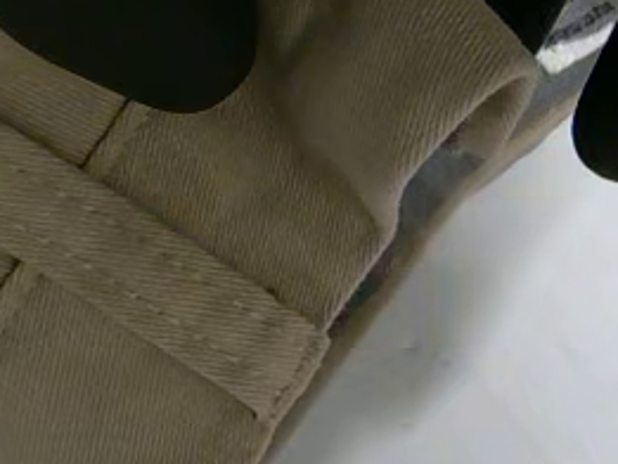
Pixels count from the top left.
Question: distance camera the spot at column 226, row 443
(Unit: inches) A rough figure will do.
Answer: Roughly 5in from the viewpoint.

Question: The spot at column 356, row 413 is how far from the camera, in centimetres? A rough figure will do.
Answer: 16cm or so.

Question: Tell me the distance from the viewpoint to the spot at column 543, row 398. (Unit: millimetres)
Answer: Its depth is about 188mm.

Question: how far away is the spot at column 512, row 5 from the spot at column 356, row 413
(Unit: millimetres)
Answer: Best guess: 74mm.

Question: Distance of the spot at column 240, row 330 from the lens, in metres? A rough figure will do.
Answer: Maybe 0.12m.

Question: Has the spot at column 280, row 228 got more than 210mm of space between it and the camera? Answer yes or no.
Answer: no

